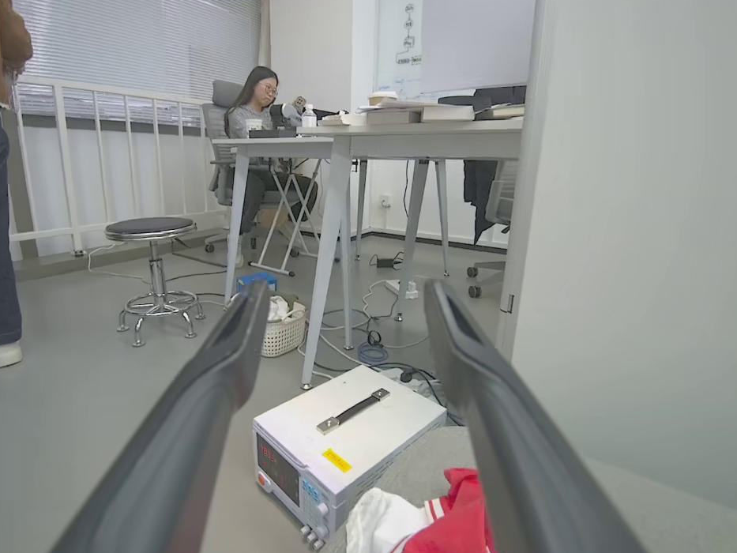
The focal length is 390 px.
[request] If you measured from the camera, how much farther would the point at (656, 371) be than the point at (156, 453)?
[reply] 546 mm farther.
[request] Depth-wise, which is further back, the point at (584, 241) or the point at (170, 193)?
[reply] The point at (170, 193).
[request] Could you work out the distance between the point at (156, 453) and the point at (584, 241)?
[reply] roughly 664 mm
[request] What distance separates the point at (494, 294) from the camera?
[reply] Depth: 2182 mm.
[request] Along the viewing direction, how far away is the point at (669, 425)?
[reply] About 612 mm.
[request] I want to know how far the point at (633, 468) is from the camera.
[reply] About 653 mm from the camera.
